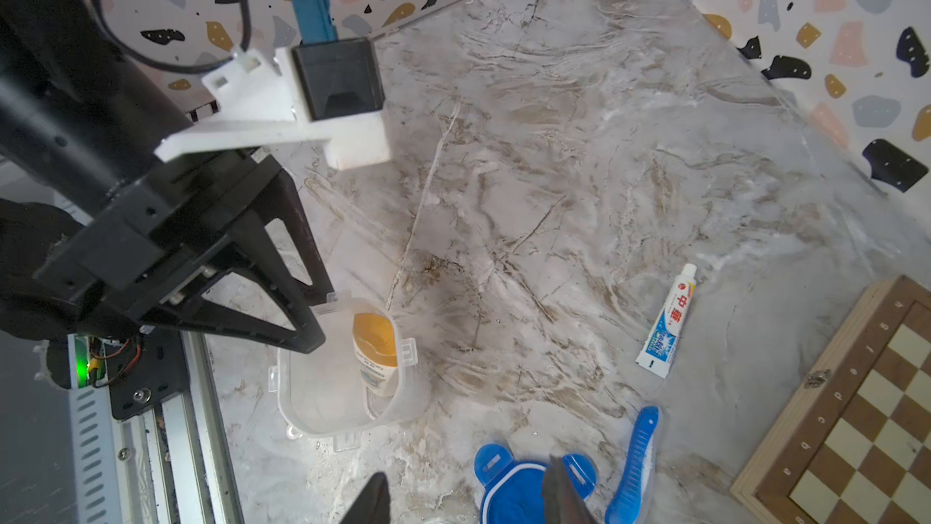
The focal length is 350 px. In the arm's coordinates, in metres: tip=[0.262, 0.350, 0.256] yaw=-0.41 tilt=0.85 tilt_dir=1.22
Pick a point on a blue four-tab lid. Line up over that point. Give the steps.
Blue four-tab lid: at (515, 521)
Spot straight below the gripper: (484, 459)
Offset right in the image ≈ 0.025 m
Offset up in the image ≈ -0.045 m
Image right, in the arm's axes = (cos(yaw), sin(yaw)) = (cos(-0.41), sin(-0.41)) = (0.917, -0.399)
Image up, in the arm's axes = (-sin(yaw), cos(yaw)) = (0.399, 0.917)
Move = offset right × image right + offset up × image up = 0.025 × (0.917, -0.399) + (-0.045) × (0.399, 0.917) = (0.005, -0.051) m
New position = tip + move = (0.262, 0.350) + (0.005, -0.051) = (0.267, 0.299) m
Distance to move = √(0.005² + (-0.051)²) = 0.051 m
Lined up already (within 0.02 m)? 0.051 ≥ 0.02, so no
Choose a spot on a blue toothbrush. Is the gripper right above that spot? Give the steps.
Blue toothbrush: at (634, 467)
Spot straight below the gripper: (484, 459)
Offset right in the image ≈ 0.126 m
Offset up in the image ≈ -0.004 m
Image right, in the arm's axes = (cos(yaw), sin(yaw)) = (cos(-0.41), sin(-0.41)) = (0.917, -0.399)
Image up, in the arm's axes = (-sin(yaw), cos(yaw)) = (0.399, 0.917)
Move = offset right × image right + offset up × image up = 0.126 × (0.917, -0.399) + (-0.004) × (0.399, 0.917) = (0.114, -0.054) m
New position = tip + move = (0.262, 0.350) + (0.114, -0.054) = (0.376, 0.296) m
Distance to move = √(0.114² + (-0.054)²) = 0.126 m
Lined up (within 0.02 m)? 0.126 ≥ 0.02, so no
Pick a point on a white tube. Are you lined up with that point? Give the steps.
White tube: at (669, 321)
Spot straight below the gripper: (484, 459)
Offset right in the image ≈ 0.175 m
Offset up in the image ≈ 0.114 m
Image right, in the arm's axes = (cos(yaw), sin(yaw)) = (cos(-0.41), sin(-0.41)) = (0.917, -0.399)
Image up, in the arm's axes = (-sin(yaw), cos(yaw)) = (0.399, 0.917)
Move = offset right × image right + offset up × image up = 0.175 × (0.917, -0.399) + 0.114 × (0.399, 0.917) = (0.206, 0.035) m
New position = tip + move = (0.262, 0.350) + (0.206, 0.035) = (0.468, 0.385) m
Distance to move = √(0.206² + 0.035²) = 0.209 m
Lined up (within 0.02 m)? 0.209 ≥ 0.02, so no
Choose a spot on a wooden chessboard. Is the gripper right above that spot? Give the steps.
Wooden chessboard: at (866, 440)
Spot straight below the gripper: (484, 459)
Offset right in the image ≈ 0.298 m
Offset up in the image ≈ 0.017 m
Image right, in the arm's axes = (cos(yaw), sin(yaw)) = (cos(-0.41), sin(-0.41)) = (0.917, -0.399)
Image up, in the arm's axes = (-sin(yaw), cos(yaw)) = (0.399, 0.917)
Move = offset right × image right + offset up × image up = 0.298 × (0.917, -0.399) + 0.017 × (0.399, 0.917) = (0.280, -0.103) m
New position = tip + move = (0.262, 0.350) + (0.280, -0.103) = (0.542, 0.247) m
Distance to move = √(0.280² + (-0.103)²) = 0.298 m
Lined up (within 0.02 m)? 0.298 ≥ 0.02, so no
